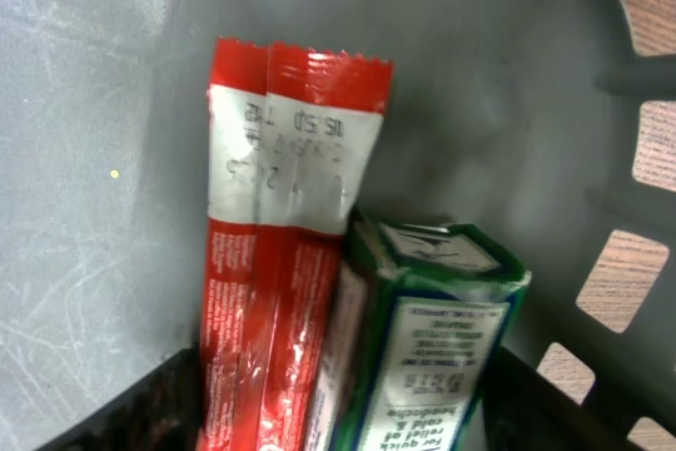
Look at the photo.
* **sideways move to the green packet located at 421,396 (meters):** 0.016 right
